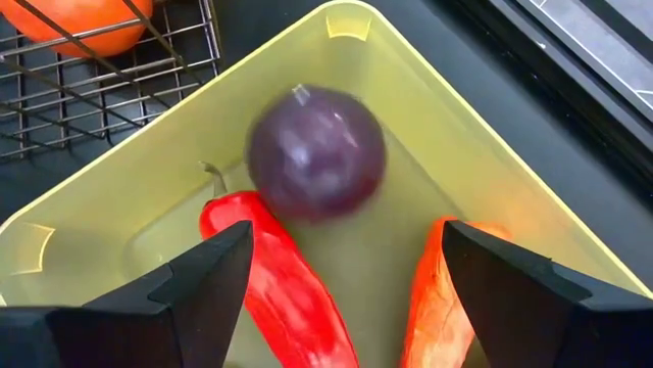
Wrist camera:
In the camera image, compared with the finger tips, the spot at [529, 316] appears lower.
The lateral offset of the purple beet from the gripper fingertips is 0.6 inches to the left.
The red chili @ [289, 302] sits 2.3 inches from the gripper's fingertips.
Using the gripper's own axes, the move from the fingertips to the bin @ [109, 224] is 4.7 inches to the left, 0.9 inches down and 2.0 inches forward.
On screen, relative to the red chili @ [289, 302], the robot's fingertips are higher.
